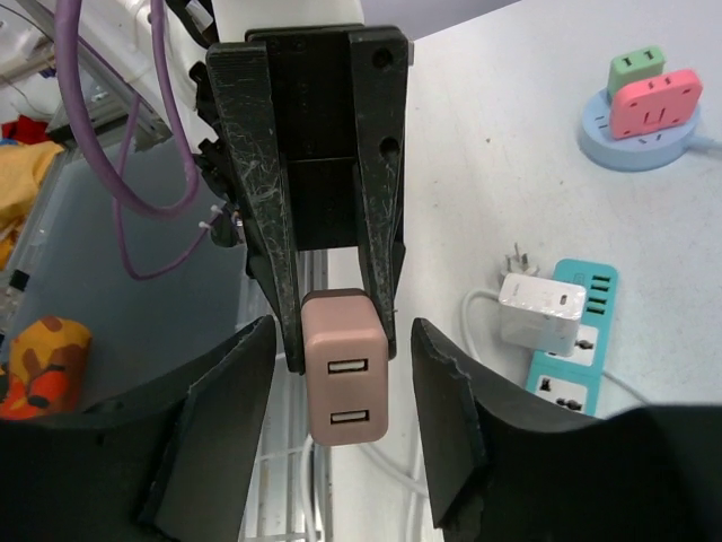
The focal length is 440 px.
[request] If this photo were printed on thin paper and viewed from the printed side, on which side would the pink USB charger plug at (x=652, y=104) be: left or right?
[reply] Right.
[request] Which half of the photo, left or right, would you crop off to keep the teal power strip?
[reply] Left.
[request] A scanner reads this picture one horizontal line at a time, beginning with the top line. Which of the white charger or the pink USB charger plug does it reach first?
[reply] The pink USB charger plug.
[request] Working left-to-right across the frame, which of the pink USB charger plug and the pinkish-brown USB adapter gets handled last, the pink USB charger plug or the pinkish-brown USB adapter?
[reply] The pink USB charger plug.
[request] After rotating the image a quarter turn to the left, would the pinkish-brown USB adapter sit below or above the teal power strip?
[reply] Below.
